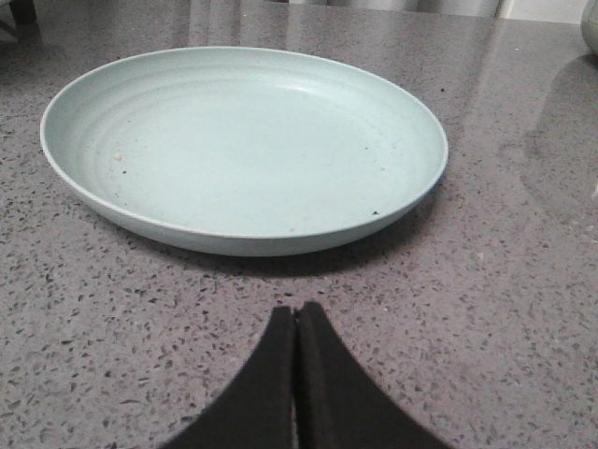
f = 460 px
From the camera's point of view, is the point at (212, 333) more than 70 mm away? yep
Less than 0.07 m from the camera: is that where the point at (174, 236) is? nope
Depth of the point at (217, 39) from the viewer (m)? Roughly 0.425 m from the viewpoint.
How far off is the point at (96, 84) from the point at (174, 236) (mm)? My estimate is 145 mm.
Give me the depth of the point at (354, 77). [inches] 12.1 in, roughly.
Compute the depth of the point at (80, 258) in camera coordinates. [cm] Somewhere near 18.8 cm.
